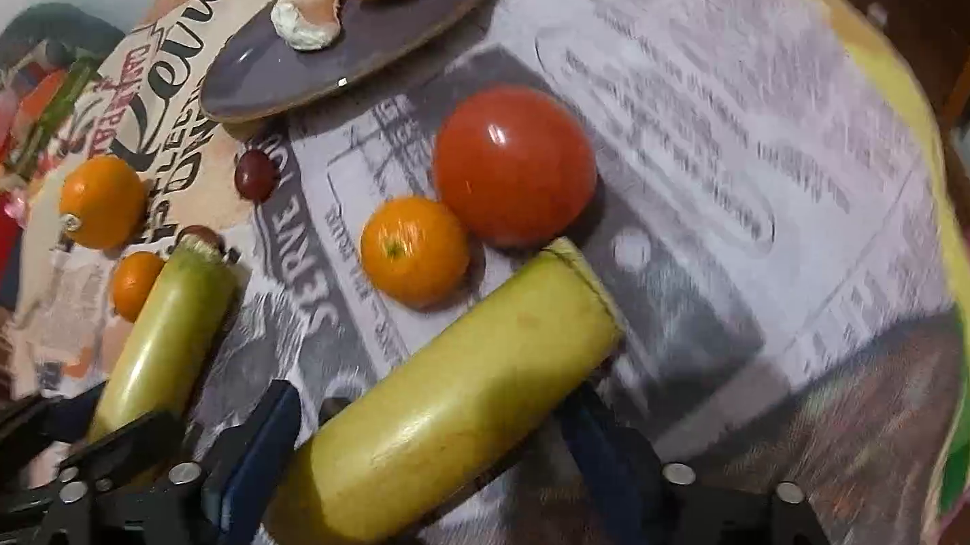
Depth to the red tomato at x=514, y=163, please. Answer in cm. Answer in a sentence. The red tomato at x=514, y=163 is at a depth of 10.4 cm.
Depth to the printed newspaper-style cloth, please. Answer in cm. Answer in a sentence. The printed newspaper-style cloth is at a depth of 9.7 cm.
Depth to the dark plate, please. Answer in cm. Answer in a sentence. The dark plate is at a depth of 22.4 cm.
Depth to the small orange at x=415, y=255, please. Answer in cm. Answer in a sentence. The small orange at x=415, y=255 is at a depth of 11.8 cm.
